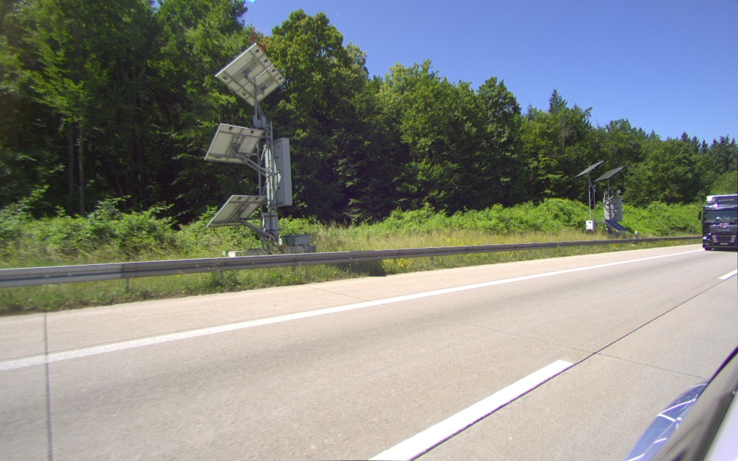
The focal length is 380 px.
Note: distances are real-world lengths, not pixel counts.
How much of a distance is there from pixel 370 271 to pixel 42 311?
7783 mm

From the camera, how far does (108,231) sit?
461 inches

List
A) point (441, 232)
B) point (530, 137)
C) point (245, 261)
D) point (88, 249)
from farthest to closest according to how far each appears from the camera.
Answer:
1. point (530, 137)
2. point (441, 232)
3. point (88, 249)
4. point (245, 261)

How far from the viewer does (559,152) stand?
67.4 metres

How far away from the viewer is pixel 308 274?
10554 millimetres

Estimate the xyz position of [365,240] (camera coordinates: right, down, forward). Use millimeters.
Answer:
(65, 614, 16995)

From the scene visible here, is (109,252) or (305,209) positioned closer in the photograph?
(109,252)

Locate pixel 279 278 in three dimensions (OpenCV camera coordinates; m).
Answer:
(-2.15, 1.29, 9.69)

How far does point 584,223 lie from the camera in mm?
35584

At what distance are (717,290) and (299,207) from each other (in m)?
25.3

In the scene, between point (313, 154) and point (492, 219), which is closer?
point (492, 219)

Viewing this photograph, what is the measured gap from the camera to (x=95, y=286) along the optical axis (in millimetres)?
7838

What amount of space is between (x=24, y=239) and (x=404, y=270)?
35.6ft

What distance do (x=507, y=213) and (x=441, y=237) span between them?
411 inches

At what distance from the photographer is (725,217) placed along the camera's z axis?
26.7 metres

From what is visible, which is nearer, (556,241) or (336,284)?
(336,284)

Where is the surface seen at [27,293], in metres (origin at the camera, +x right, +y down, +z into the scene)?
(-6.35, 1.22, 7.20)

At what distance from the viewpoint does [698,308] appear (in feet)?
23.2

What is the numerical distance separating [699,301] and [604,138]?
247ft

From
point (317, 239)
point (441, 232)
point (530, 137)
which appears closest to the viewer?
point (317, 239)

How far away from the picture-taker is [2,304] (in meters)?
6.74

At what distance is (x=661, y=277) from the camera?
1132cm

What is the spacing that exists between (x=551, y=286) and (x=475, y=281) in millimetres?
1871
